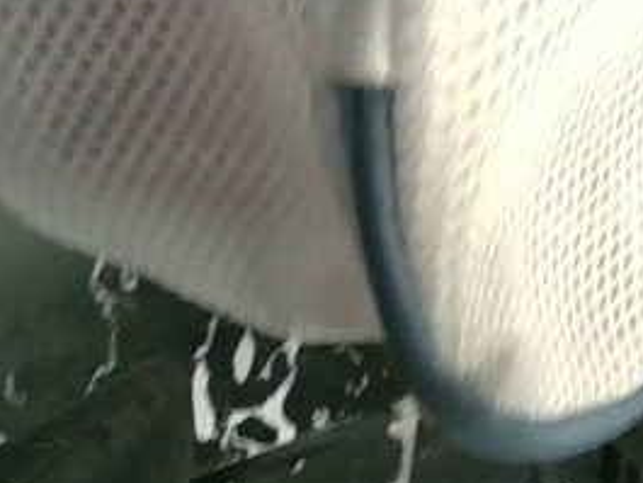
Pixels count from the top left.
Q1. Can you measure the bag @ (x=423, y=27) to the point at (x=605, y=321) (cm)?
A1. 7.5 centimetres

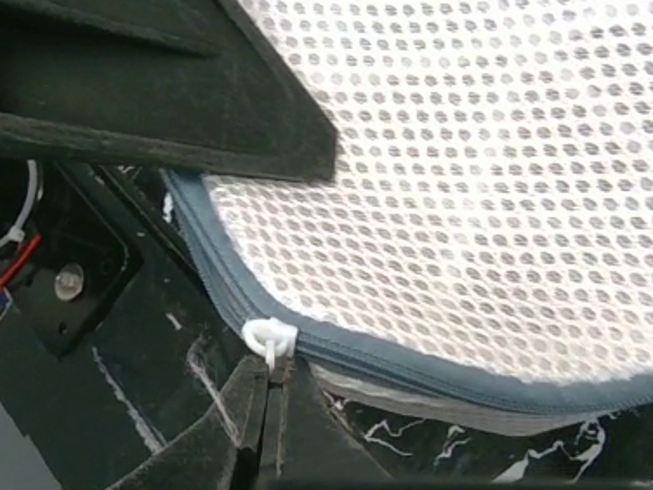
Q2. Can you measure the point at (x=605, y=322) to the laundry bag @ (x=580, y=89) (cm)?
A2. 4.5 centimetres

